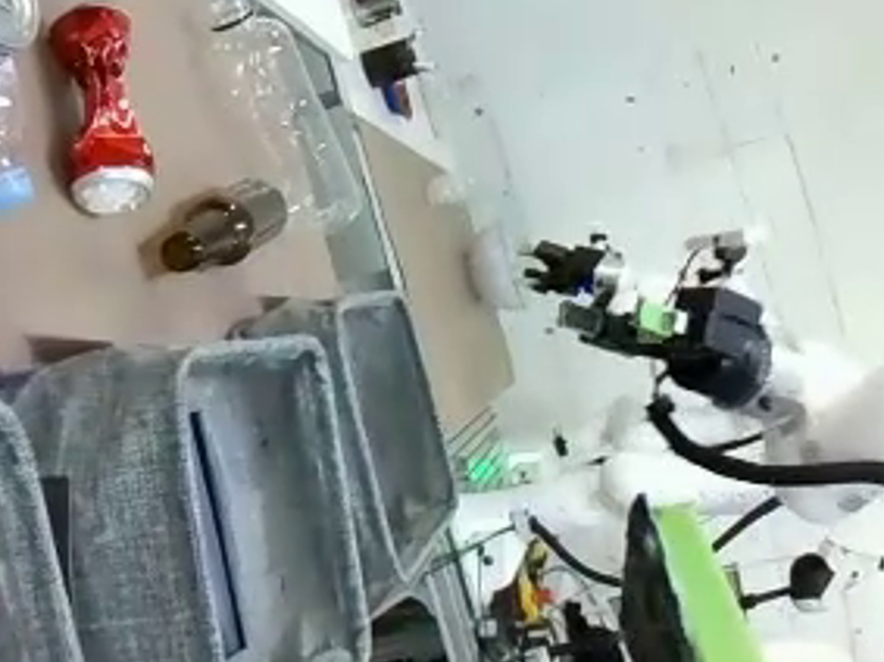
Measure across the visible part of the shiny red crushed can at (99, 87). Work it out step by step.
Actual span: about 13.4 cm
Edges: (88, 4), (116, 214)
Apparent span = sqrt((116 - 88)^2 + (214 - 4)^2) = 212 px
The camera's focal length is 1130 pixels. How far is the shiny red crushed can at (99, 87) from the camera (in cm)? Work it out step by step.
Depth = focal length * actual span / apparent span = 1130 * 13.4 / 212 = 71.4 cm
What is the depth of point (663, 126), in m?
3.273
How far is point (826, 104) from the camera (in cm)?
309.7
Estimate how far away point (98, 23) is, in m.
0.690
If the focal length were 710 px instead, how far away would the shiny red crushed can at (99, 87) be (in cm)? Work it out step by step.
Depth = focal length * actual span / apparent span = 710 * 13.4 / 212 = 44.9 cm
